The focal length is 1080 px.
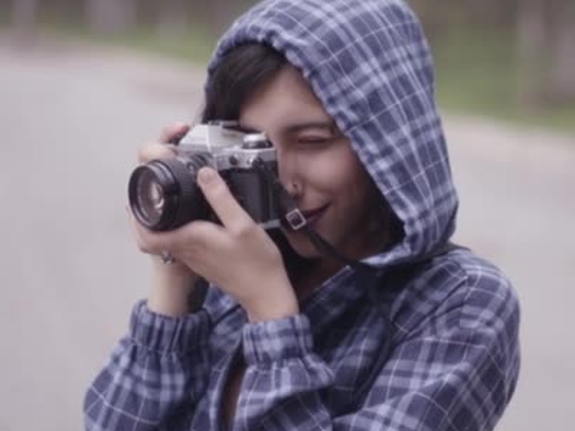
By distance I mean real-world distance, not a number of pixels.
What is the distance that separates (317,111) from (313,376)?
32 cm

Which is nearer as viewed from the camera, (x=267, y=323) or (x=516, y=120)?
(x=267, y=323)

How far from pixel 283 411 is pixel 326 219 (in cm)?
25

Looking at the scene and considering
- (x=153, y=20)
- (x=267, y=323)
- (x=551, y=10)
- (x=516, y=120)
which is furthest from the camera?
(x=153, y=20)

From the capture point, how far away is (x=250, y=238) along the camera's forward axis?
4.28ft

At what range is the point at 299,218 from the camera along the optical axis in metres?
1.33

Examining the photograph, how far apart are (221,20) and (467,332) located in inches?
1121

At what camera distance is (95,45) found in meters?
25.4

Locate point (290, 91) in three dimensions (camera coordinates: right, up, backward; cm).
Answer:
(0, 15, -134)

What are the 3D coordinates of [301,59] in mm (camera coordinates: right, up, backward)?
(18, 189, -1308)

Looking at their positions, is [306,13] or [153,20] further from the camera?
[153,20]

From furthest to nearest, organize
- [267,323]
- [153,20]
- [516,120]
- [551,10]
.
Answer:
[153,20] > [551,10] > [516,120] > [267,323]

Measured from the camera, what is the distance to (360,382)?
1.33 metres

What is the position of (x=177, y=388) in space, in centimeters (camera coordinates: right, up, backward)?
(-14, -22, -140)

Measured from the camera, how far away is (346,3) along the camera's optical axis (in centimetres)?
137

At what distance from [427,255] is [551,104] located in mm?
12667

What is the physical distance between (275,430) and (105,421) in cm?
28

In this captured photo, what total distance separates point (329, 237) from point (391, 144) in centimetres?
15

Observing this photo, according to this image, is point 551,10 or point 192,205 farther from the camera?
point 551,10

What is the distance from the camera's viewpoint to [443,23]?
18195 mm

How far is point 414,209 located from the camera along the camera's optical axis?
1329 millimetres

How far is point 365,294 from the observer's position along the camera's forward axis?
1392 mm

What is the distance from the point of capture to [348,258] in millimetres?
1367
